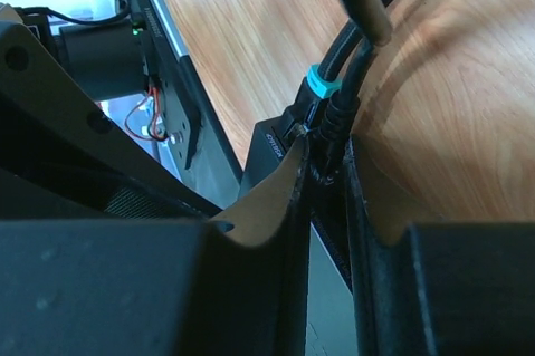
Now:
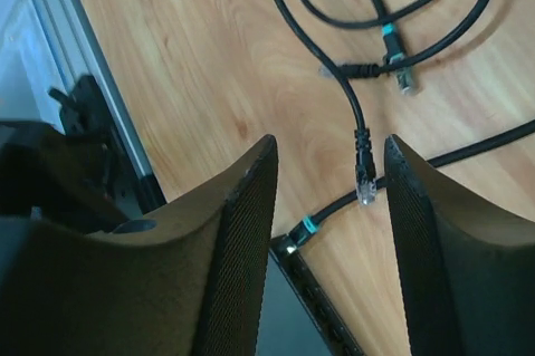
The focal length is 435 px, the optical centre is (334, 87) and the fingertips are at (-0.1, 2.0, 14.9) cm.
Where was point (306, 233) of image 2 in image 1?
[316, 102]
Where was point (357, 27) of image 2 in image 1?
out of view
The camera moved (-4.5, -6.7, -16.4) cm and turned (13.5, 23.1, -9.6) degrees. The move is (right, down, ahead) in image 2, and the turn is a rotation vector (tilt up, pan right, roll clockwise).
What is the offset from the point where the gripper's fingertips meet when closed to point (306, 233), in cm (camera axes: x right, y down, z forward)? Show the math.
Match in image 1: (316, 102)
Lens distortion: small
Without the rotation = (316, 102) rotated by (-13.5, -23.1, 9.6) degrees = (110, 196)
Disparity in x = 110 - 306 = -196 px
Pixels from centre = 110 - 334 = -224 px
Depth = (focal length · move right - pixels from centre · move ahead) / disparity = (435 · (-4.5) - (-224) · (-16.4)) / (-196) = (-1957.5 - 3673.6) / (-196) = -5631.1 / (-196) = 28.7 cm
Right of the camera = (x - centre x) · depth / focal length = (306 - 334) · 28.7 / 435 = -1.8 cm
Down from the camera = (y - centre y) · depth / focal length = (233 - 87) · 28.7 / 435 = 9.6 cm
Offset = (right, down, depth) - fingertips = (-1.8, 9.6, 28.7) - (-0.1, 2.0, 14.9) = (-1.7, 7.6, 13.8) cm
Between the fingers? no
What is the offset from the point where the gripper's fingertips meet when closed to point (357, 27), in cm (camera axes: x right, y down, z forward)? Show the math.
Match in image 1: out of view, so can't triangulate
Depth ≈ 28.4 cm
Right of the camera = (x - centre x) · depth / focal length = (357 - 334) · 28.4 / 435 = 1.5 cm
Down from the camera = (y - centre y) · depth / focal length = (27 - 87) · 28.4 / 435 = -3.9 cm
Offset = (right, down, depth) - fingertips = (1.5, -3.9, 28.4) - (-0.1, 2.0, 14.9) = (1.6, -5.9, 13.5) cm
Between the fingers? no
